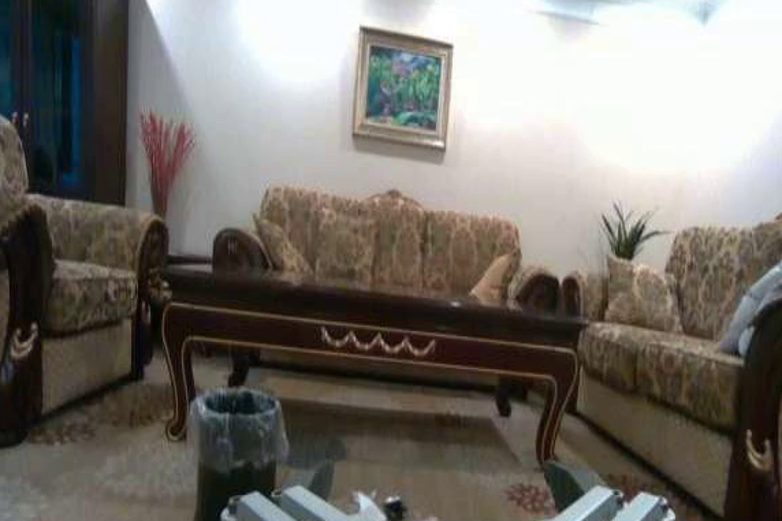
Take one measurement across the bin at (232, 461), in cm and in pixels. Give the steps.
Actual span ≈ 22.1 cm
Endpoints: (197, 462), (283, 460)
Span in the image = √((283 − 197)² + (462 − 460)²) = 86 px
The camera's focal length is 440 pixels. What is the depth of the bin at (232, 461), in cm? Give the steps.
Depth = focal length × actual span / span in the image = 440 × 22.1 / 86 = 113.1 cm
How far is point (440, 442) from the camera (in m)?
2.011
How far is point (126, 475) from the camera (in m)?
1.418
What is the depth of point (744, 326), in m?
1.650
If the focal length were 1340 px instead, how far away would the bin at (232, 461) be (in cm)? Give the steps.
Depth = focal length × actual span / span in the image = 1340 × 22.1 / 86 = 344.3 cm
